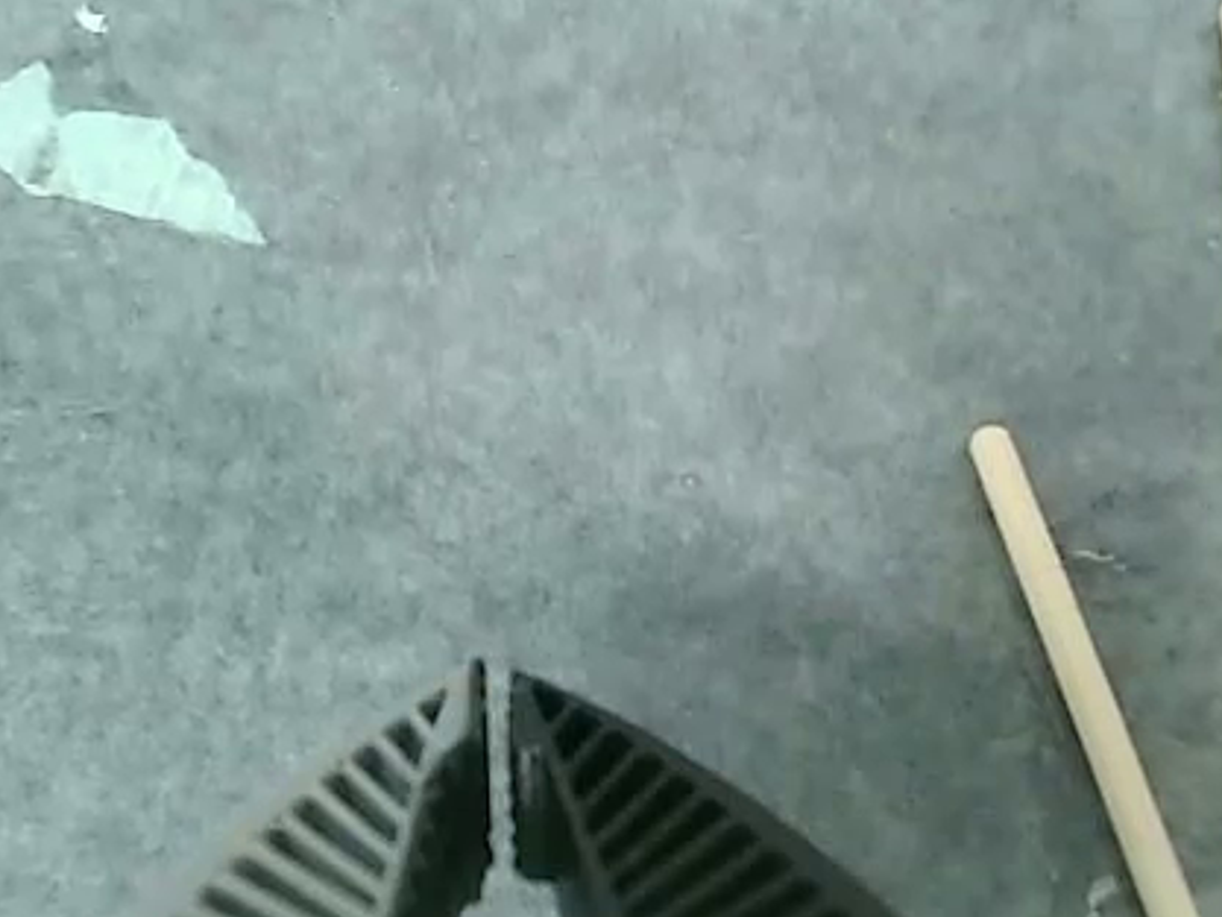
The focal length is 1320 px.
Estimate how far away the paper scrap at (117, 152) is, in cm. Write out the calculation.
Real size ≈ 1.2 cm
Opposite edges: (91, 207), (135, 114)
Apparent size = √((135 - 91)² + (207 - 114)²) = 103 px
Distance = focal length × real size / apparent size = 1320 × 1.2 / 103 = 15.4 cm
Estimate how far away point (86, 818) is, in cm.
14.8
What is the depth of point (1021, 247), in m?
0.163
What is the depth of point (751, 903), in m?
0.095
